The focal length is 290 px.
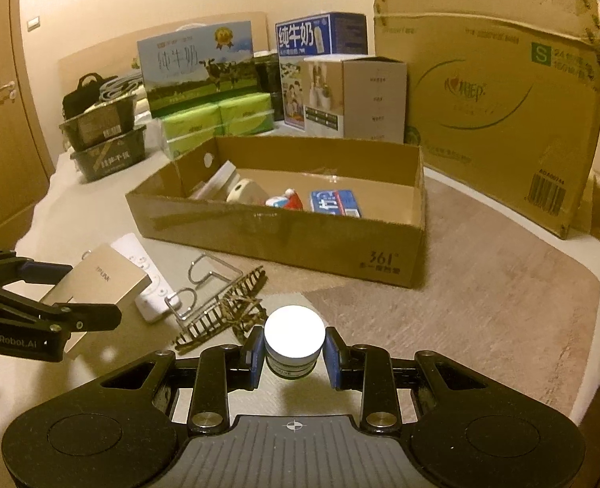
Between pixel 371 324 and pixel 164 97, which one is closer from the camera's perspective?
pixel 371 324

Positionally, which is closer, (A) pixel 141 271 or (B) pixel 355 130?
(A) pixel 141 271

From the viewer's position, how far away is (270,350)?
121mm

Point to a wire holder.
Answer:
[203,282]

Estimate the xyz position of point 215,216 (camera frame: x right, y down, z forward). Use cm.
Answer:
(-8.3, -2.8, 28.3)

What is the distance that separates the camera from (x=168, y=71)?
21.33 inches

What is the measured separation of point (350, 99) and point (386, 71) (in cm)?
8.7

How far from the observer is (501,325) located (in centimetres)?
21.0

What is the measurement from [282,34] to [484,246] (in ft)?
2.04

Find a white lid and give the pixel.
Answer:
(294,339)

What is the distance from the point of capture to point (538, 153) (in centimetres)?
28.9

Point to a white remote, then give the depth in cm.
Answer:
(157, 301), 24.9 cm

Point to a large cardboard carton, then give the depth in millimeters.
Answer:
(493, 107), 320 millimeters

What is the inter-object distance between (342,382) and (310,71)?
486 millimetres

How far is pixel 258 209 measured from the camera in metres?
0.26

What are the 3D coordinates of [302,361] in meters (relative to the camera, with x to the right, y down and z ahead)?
(0.001, 0.049, 0.117)

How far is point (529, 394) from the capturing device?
15.2cm

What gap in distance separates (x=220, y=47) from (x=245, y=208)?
0.55m

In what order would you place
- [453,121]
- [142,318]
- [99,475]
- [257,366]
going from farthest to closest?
[453,121]
[142,318]
[257,366]
[99,475]

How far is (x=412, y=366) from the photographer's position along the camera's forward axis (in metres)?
0.08

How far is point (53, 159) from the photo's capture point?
1.27m
